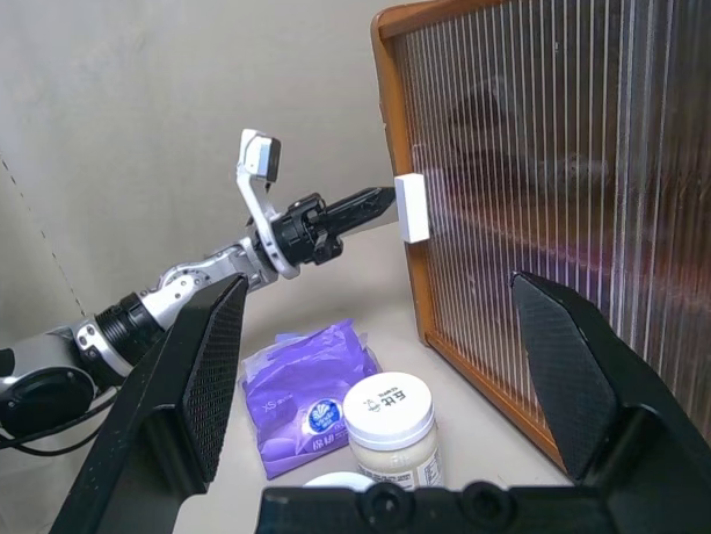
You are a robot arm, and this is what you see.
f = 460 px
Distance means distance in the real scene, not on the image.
The spot at pixel x=106, y=233 lies at a distance from the spot at pixel x=132, y=63 of about 0.294 meters.
As for the spot at pixel x=339, y=377 and the spot at pixel x=132, y=63, the farther away is the spot at pixel x=132, y=63.
The estimated depth of the spot at pixel x=447, y=499 from the camera is 0.062 meters.
In camera coordinates, the spot at pixel x=140, y=178 has a depth of 0.786 meters.
The distance between the lens and the spot at pixel x=471, y=348 is 0.355 meters.
Weighing the spot at pixel x=106, y=233 against the spot at pixel x=640, y=379 for camera distance, the nearer is the spot at pixel x=640, y=379.
The straight-line distance between the spot at pixel x=640, y=379 and the spot at pixel x=140, y=178 is 0.845 meters.
